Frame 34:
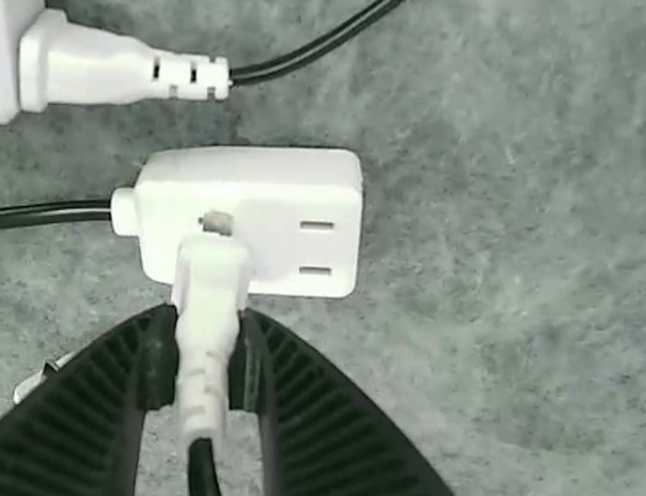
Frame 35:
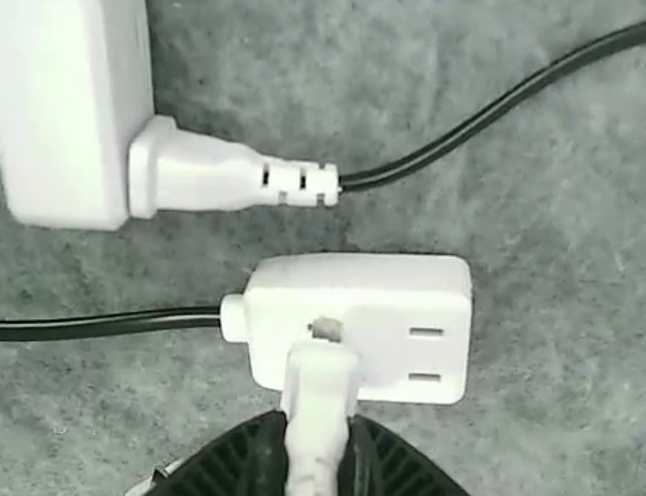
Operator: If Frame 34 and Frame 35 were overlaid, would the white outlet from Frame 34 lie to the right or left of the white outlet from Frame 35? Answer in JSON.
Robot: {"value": "left"}
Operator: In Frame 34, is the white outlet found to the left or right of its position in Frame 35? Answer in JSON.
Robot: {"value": "left"}
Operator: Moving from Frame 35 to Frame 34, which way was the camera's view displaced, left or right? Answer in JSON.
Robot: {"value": "right"}
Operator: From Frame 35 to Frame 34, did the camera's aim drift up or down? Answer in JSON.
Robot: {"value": "down"}
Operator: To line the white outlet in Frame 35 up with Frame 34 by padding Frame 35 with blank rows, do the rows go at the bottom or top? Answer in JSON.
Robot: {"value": "bottom"}
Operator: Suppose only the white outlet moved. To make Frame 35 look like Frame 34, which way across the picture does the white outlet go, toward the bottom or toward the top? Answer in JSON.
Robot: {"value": "toward the top"}
